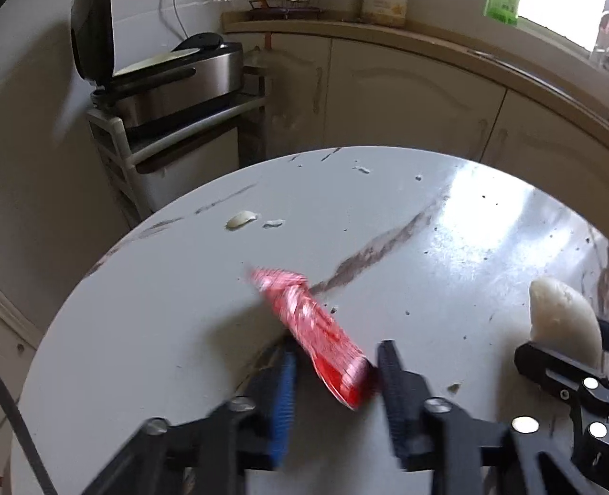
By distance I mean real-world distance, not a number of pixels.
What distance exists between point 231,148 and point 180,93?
261mm

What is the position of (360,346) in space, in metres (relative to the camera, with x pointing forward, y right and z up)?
(0.151, 0.028, -0.050)

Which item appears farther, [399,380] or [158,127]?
[158,127]

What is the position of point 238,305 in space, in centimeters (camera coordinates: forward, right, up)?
(16.8, -3.7, -3.1)

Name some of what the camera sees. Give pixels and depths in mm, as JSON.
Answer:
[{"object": "small pale scrap", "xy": [241, 218], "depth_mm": 221}, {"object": "open electric griddle", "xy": [174, 79], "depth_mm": 589}, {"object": "bun", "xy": [564, 317], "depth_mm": 109}, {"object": "round white marble table", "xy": [431, 227], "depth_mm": 221}, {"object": "red foil wrapper", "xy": [315, 331], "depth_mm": 123}]

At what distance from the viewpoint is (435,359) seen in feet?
0.476

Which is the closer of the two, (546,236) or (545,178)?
(546,236)

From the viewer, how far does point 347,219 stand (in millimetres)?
223

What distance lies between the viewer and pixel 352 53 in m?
0.653

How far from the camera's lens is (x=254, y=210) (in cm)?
22.7

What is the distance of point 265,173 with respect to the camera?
265 mm

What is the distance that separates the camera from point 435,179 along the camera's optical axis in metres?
0.272

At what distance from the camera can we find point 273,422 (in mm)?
75

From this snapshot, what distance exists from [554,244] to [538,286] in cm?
14.0

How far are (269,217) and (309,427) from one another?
14.4cm

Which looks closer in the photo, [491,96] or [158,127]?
[491,96]

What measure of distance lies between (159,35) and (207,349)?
40.55 inches

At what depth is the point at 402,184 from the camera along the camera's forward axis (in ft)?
0.854
